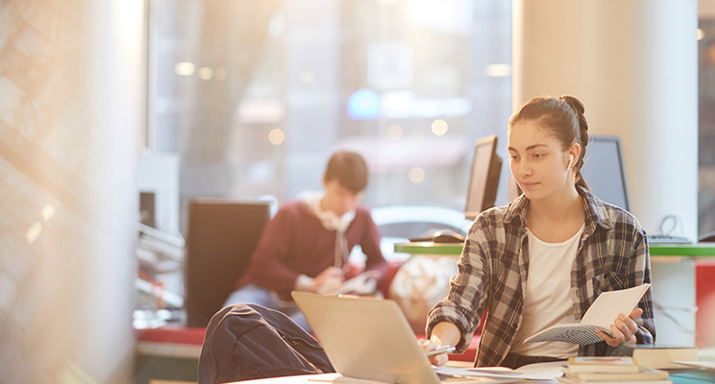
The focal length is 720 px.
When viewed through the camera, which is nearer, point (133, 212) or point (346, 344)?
point (346, 344)

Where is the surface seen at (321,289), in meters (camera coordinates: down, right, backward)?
(0.53, -0.20, -3.93)

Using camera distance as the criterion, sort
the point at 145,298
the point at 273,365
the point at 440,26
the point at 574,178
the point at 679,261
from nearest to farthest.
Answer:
the point at 273,365 → the point at 574,178 → the point at 679,261 → the point at 145,298 → the point at 440,26

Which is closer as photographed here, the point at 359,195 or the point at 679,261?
the point at 679,261

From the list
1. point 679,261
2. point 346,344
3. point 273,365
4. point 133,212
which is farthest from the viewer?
point 133,212

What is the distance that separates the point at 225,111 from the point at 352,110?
1.20 meters

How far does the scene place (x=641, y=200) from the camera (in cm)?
299

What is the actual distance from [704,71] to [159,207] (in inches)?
176

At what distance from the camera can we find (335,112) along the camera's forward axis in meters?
6.65

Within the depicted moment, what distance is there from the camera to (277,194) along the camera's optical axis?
6.65 metres

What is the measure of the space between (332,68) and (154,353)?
11.3 ft

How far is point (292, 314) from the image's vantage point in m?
4.05

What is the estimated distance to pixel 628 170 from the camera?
2.99m

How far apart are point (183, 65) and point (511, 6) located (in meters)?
4.08

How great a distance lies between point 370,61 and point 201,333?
132 inches

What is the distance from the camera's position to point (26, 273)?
3.17m

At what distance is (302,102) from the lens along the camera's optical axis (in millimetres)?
6664

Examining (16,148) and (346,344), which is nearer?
(346,344)

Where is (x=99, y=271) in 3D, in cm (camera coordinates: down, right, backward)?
(39, -128, -359)

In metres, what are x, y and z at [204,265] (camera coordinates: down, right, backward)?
(0.45, -0.93, -4.37)

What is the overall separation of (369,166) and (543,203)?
4.64 m

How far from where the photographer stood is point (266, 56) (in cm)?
674

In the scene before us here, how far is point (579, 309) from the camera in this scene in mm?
1776
